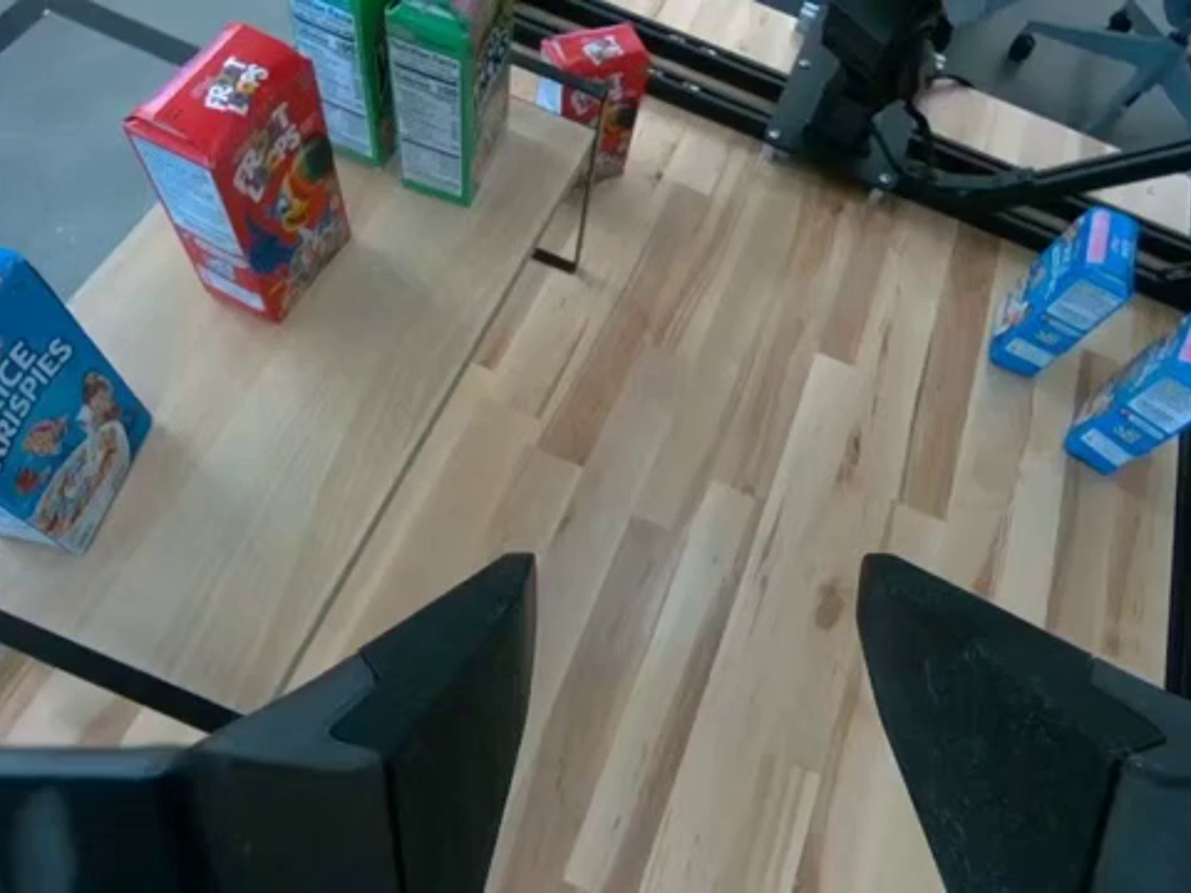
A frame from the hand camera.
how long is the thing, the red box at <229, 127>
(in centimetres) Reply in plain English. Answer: 12.0 centimetres or so.
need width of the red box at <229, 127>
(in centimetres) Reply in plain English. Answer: I'd estimate 8.0 centimetres.
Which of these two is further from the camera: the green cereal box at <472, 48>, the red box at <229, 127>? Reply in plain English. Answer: That would be the green cereal box.
